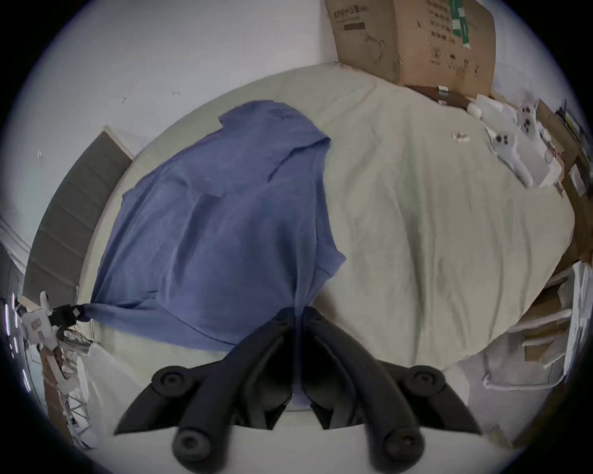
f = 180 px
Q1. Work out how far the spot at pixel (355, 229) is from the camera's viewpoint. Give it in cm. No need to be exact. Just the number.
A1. 17

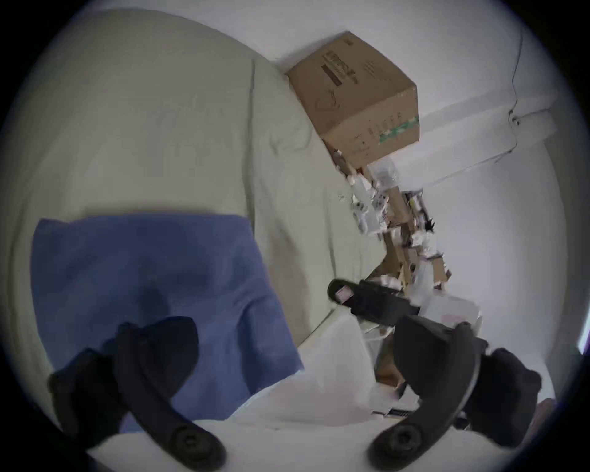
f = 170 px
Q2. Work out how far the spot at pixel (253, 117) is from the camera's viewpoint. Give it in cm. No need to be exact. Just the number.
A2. 32

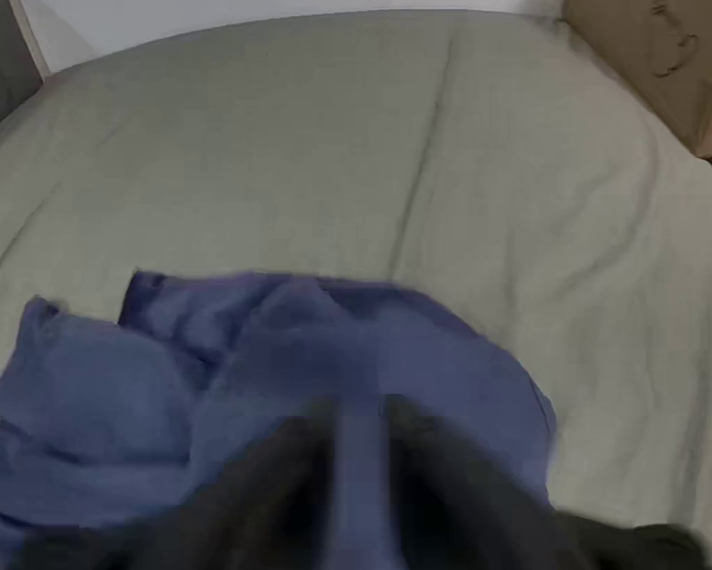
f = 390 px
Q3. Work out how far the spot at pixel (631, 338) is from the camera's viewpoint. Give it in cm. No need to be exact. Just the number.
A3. 26

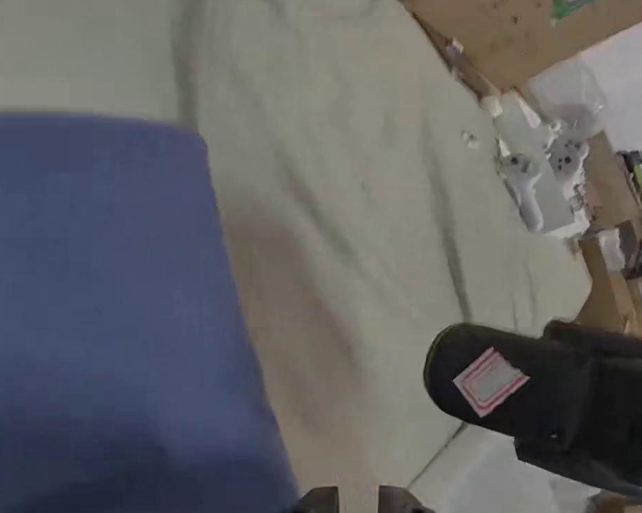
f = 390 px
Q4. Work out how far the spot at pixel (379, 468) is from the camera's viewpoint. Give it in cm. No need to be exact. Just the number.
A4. 19

